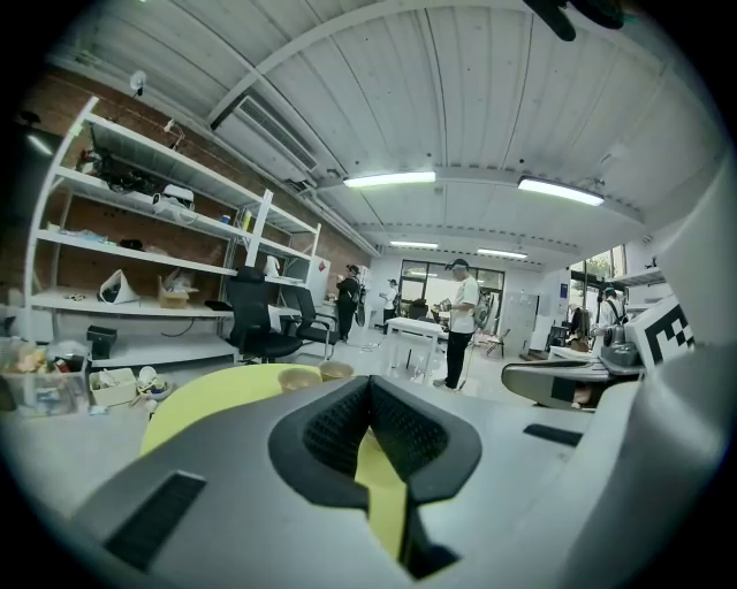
The spot at pixel [371, 350] has a depth from the camera of 335 cm.
Seen from the camera, the spot at pixel [438, 206] lies at a depth of 312 cm.
The spot at pixel [272, 277] lies at roughly 205 cm from the camera.
